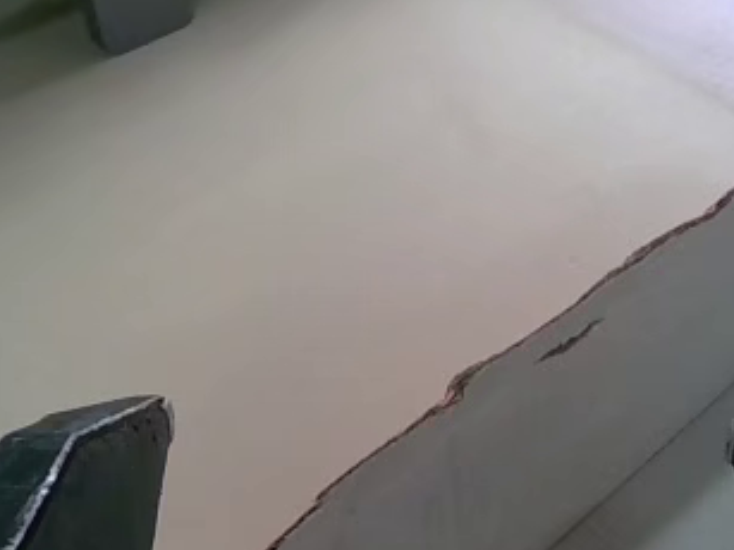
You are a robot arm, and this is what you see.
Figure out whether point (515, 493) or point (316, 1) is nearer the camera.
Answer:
point (515, 493)
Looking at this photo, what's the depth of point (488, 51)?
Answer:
roughly 35.0 centimetres
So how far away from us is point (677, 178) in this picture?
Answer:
roughly 29.0 centimetres
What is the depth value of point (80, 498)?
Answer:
roughly 7.3 centimetres
